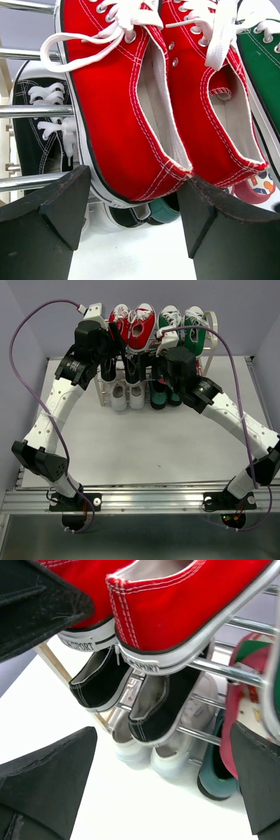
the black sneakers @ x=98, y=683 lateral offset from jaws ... 91 millimeters left
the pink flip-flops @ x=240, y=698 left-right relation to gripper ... Right
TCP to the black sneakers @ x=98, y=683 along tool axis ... 139 millimeters
